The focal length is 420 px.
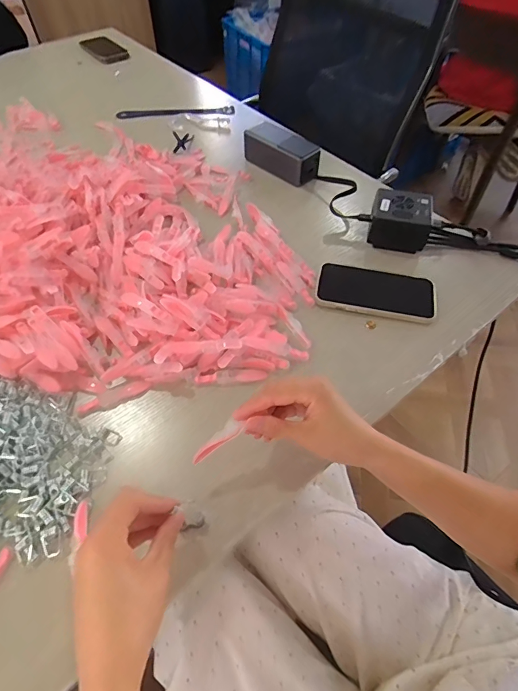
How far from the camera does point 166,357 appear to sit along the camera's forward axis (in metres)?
0.443

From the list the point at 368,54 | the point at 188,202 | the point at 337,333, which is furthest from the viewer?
the point at 368,54

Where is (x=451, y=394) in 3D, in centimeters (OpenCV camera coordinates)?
(59.5, 15.0, 128.8)

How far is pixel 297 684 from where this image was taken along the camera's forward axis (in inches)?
14.70

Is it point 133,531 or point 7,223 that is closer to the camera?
point 133,531

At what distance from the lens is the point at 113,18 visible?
6.716 ft

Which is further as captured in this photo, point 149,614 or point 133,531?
point 133,531

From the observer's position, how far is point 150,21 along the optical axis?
211.2 cm

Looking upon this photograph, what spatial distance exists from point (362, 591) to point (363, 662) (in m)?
0.088

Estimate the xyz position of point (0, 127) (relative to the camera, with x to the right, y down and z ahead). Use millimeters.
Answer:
(-468, -394, 755)

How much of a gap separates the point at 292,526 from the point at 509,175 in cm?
187.8

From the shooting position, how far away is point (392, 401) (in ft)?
1.579

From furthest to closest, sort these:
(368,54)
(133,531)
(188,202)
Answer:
(368,54)
(188,202)
(133,531)

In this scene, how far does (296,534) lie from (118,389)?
237 mm

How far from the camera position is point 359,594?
41.0cm

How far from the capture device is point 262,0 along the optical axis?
2.118m

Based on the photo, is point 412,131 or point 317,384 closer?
point 317,384

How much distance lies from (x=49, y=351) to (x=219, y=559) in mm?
267

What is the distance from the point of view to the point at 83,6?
1.971m

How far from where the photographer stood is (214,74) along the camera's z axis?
7.635 ft

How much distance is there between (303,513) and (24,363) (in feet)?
1.064

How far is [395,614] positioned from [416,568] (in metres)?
0.055

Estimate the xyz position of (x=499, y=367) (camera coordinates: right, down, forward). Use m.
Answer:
(0.785, 0.070, 1.356)
